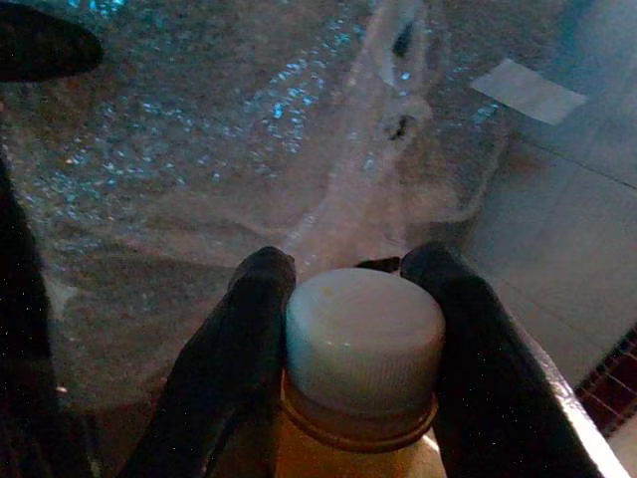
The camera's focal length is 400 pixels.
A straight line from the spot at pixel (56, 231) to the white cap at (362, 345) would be 20.5 centimeters long.
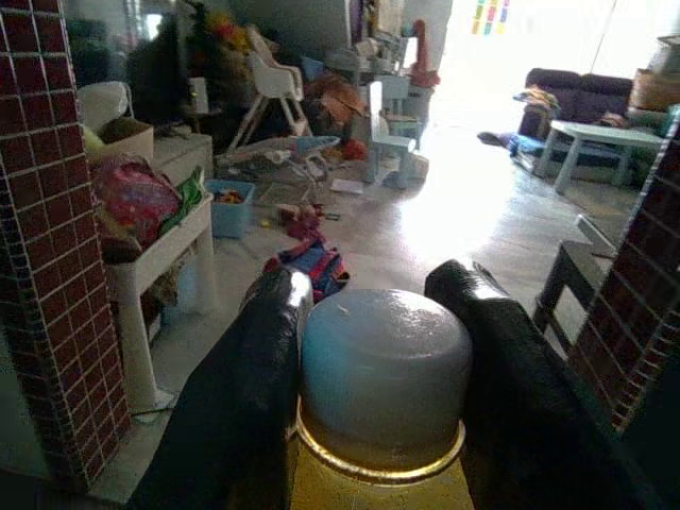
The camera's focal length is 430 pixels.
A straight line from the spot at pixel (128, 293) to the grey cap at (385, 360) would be 89.6 centimeters long.
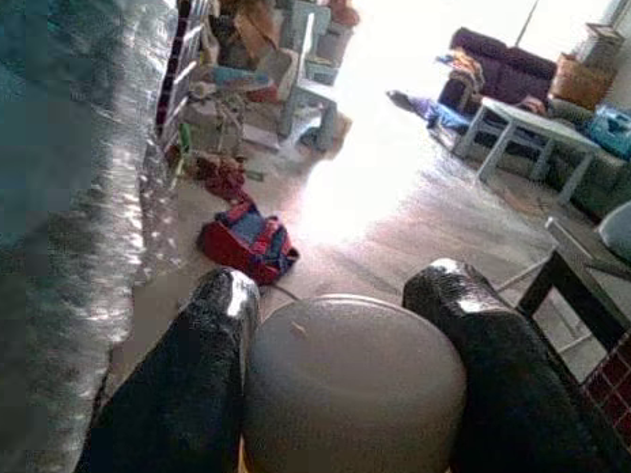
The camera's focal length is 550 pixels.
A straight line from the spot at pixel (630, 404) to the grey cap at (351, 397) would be 98.1 centimeters long.
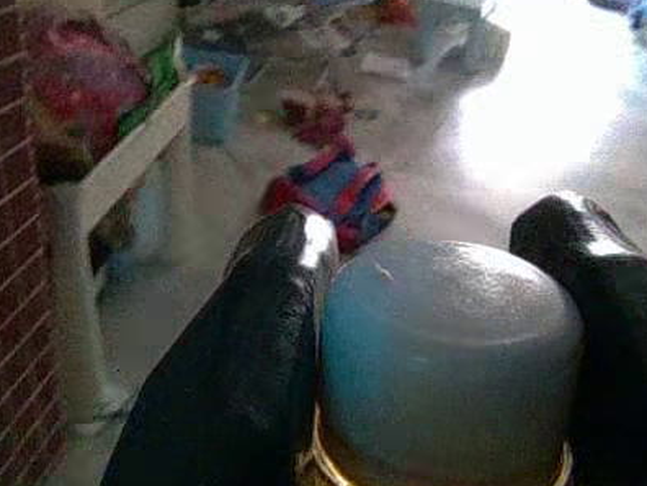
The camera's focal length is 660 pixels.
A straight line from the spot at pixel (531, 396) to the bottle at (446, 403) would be 0.9 centimeters long.
